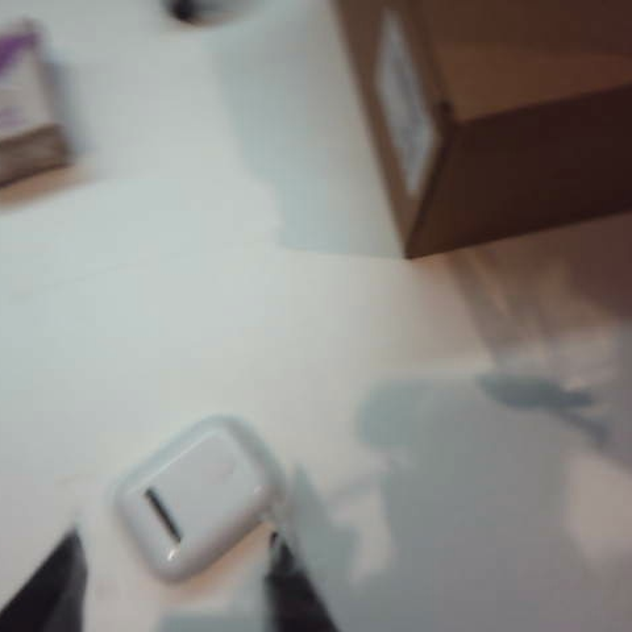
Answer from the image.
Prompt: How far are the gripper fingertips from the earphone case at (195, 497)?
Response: Approximately 130 mm.

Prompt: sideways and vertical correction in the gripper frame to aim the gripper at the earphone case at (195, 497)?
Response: Left 6 mm, down 87 mm.

